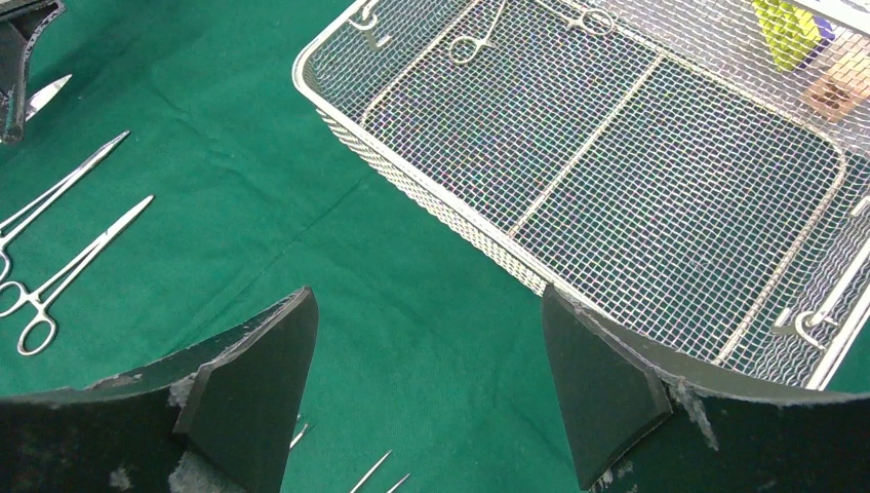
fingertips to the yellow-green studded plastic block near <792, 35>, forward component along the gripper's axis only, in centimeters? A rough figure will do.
Close to 23 cm.
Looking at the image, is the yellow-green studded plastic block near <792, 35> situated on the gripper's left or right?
It's right for the yellow-green studded plastic block near <792, 35>.
